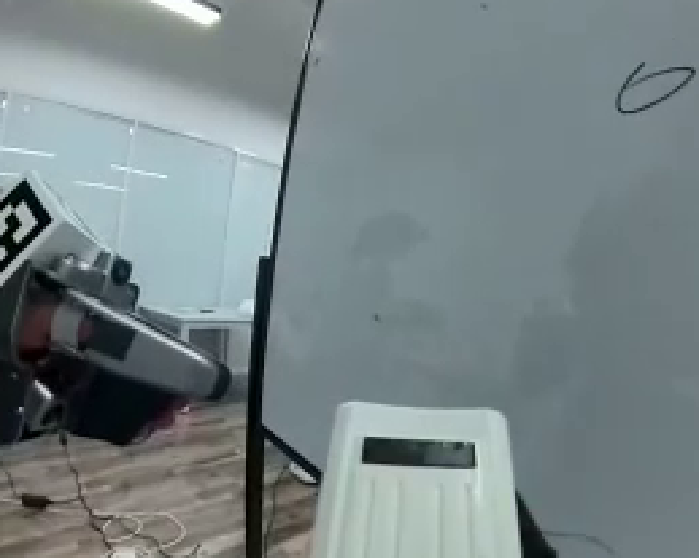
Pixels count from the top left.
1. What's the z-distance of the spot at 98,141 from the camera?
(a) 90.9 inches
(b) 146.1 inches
(b)
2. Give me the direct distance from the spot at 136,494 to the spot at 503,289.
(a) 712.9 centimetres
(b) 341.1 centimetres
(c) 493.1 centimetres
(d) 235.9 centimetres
(d)
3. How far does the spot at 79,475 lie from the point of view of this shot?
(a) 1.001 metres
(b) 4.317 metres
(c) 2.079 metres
(c)
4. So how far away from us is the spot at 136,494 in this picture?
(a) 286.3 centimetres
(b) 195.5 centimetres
(b)
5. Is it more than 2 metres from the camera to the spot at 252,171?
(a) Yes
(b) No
(a)
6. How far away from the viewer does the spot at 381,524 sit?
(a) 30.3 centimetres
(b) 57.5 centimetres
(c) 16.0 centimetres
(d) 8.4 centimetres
(d)
